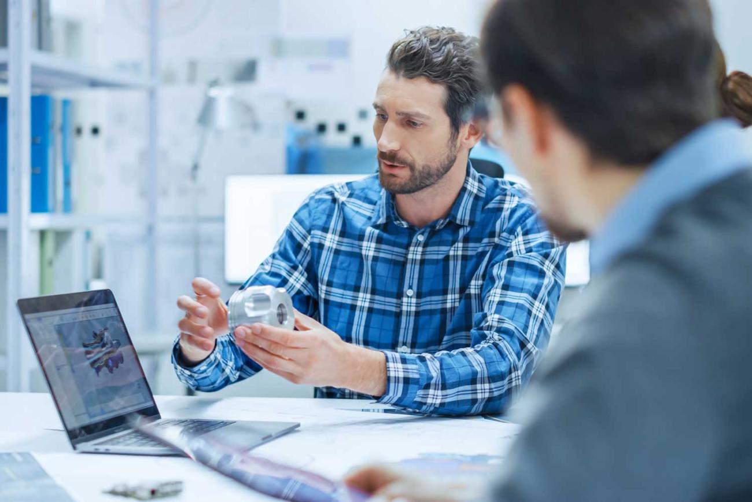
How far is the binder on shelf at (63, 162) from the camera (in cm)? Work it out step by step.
Opposite edges: (65, 98), (65, 212)
Actual size: about 33.9 cm
Size in pixels = 212 - 98 = 114 px
Focal length: about 780 px
Distance from the camera = focal length * actual size / size in pixels = 780 * 33.9 / 114 = 231.9 cm
